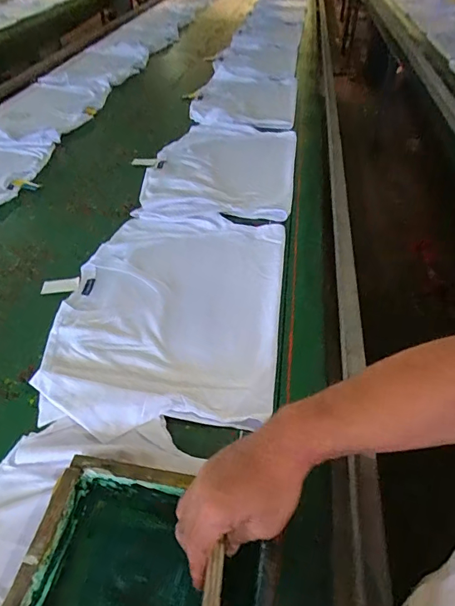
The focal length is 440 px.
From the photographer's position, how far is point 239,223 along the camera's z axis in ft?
3.297

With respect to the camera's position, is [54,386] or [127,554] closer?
[127,554]

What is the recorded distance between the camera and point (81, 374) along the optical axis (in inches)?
27.14

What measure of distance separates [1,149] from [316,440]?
125.3 cm

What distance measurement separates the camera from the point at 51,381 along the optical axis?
656 millimetres

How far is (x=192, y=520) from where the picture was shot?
399 millimetres

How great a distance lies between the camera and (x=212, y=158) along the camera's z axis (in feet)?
3.992

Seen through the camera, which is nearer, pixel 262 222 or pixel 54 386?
pixel 54 386

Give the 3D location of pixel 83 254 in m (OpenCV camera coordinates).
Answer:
(-0.298, -0.100, 0.911)

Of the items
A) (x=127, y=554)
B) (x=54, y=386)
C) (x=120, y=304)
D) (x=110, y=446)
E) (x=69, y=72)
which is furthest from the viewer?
(x=69, y=72)

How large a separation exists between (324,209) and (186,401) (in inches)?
25.53

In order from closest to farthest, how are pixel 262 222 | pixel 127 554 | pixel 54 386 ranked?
pixel 127 554
pixel 54 386
pixel 262 222

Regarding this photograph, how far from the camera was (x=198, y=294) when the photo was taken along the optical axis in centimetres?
82.0

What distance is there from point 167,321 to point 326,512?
40.0 cm

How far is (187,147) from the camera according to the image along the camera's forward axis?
1.272m

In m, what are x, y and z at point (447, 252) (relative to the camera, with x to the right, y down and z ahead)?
(0.609, -0.139, 1.216)

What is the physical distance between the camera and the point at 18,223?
3.276ft

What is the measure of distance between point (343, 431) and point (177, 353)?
1.214 ft

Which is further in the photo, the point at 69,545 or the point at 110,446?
the point at 110,446

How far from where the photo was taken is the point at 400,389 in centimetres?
40.5

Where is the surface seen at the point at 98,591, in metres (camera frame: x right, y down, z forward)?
(-0.139, 0.310, 0.473)

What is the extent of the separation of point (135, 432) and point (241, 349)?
0.689 ft

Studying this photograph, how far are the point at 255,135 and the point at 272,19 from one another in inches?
60.45
